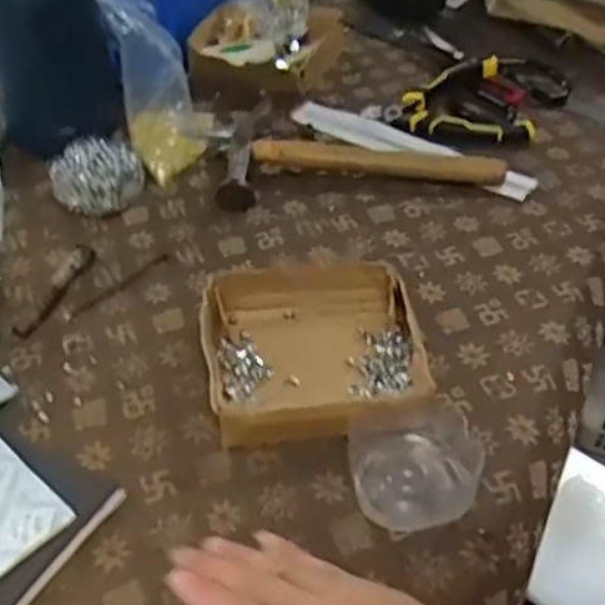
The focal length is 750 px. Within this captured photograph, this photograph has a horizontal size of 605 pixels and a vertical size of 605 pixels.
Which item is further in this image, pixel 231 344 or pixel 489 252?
pixel 489 252

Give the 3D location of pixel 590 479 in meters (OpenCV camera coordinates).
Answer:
(0.337, 0.207, 0.866)

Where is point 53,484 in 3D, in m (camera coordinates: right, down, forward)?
(-0.144, 0.105, 0.433)

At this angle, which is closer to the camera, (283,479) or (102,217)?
(283,479)

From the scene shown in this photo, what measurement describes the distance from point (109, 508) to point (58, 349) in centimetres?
13.9

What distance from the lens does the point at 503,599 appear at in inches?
15.75

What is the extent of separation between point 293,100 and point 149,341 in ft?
1.12

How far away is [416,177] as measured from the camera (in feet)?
2.19

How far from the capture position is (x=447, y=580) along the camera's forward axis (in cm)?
39.7

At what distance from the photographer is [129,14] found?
0.66m

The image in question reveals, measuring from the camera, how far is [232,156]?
65.5cm

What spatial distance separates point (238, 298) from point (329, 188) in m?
0.16

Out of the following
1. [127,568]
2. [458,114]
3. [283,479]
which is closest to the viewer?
[127,568]

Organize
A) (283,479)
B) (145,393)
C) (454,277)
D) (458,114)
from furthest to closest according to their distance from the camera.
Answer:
(458,114) → (454,277) → (145,393) → (283,479)

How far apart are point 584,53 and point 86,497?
685 millimetres

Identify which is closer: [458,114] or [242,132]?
[242,132]

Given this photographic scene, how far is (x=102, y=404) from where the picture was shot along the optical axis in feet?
1.61

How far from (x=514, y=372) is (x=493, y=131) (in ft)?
0.97

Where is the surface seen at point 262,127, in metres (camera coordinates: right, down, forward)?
(-0.037, -0.164, 0.718)

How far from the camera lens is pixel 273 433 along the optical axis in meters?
0.45

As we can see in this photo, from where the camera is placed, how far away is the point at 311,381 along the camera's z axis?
49.8cm

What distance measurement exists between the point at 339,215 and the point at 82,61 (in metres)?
0.27

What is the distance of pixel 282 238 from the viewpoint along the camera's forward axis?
0.61 metres
